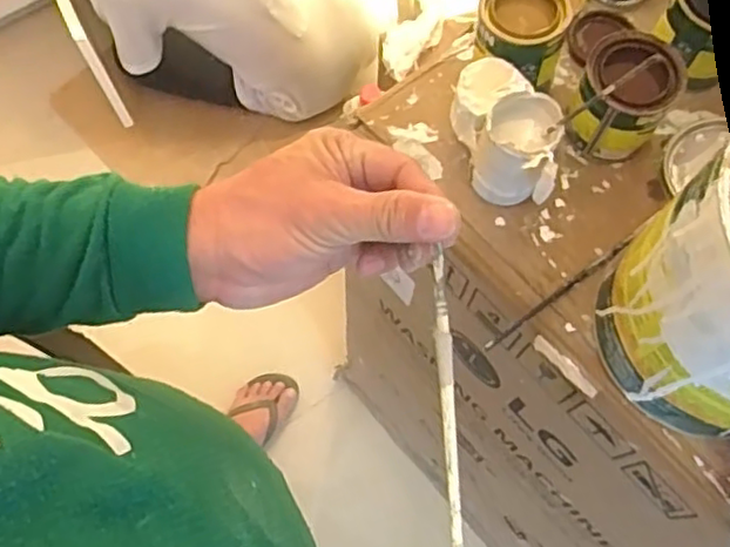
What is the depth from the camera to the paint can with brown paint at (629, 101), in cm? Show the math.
Edge pixels: (664, 42), (586, 153)
True size across the view ~ 10.5 cm
Size in the image = sqrt((664 - 586)**2 + (153 - 42)**2) = 136 px
Focal length ~ 710 px
Distance from the camera = focal length * true size / size in the image = 710 * 10.5 / 136 = 54.8 cm
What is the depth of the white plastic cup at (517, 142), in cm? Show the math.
Edge pixels: (517, 93), (517, 204)
True size across the view ~ 8.4 cm
Size in the image = 204 - 93 = 111 px
Distance from the camera = focal length * true size / size in the image = 710 * 8.4 / 111 = 53.7 cm
